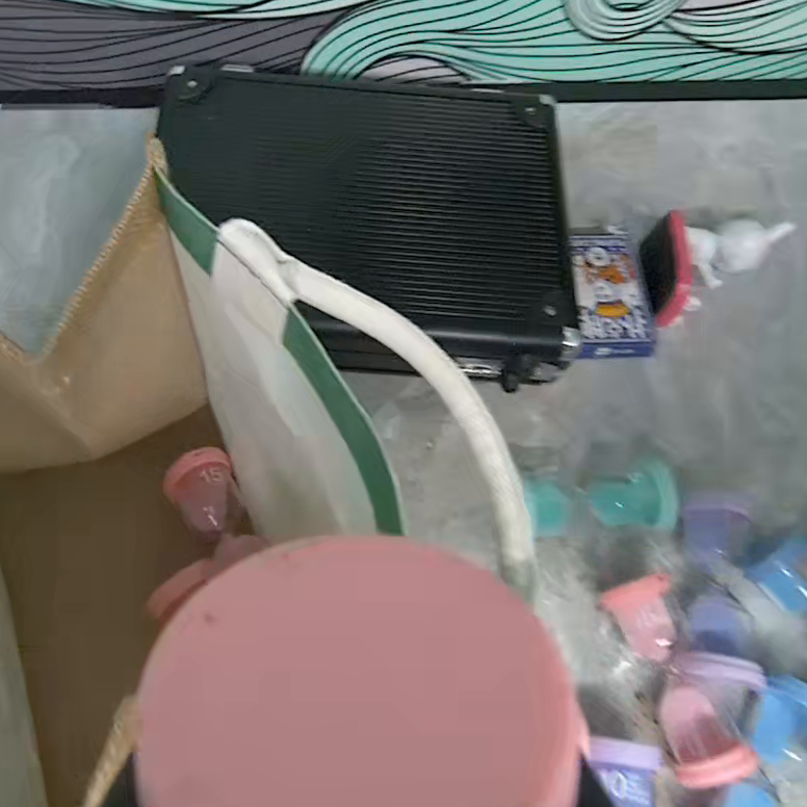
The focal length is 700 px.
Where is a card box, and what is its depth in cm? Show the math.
Pixel: (612, 295)
Endpoints: (608, 230), (616, 358)
Span in pixels = √((616 − 608)² + (358 − 230)²) = 128 px
Physical span ≈ 9.4 cm
Distance = focal length × physical span ÷ span in pixels = 700 × 9.4 ÷ 128 = 51.4 cm
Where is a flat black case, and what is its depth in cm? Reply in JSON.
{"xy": [376, 220], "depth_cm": 47.8}
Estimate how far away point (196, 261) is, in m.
0.287
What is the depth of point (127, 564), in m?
0.415
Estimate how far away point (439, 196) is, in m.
0.490
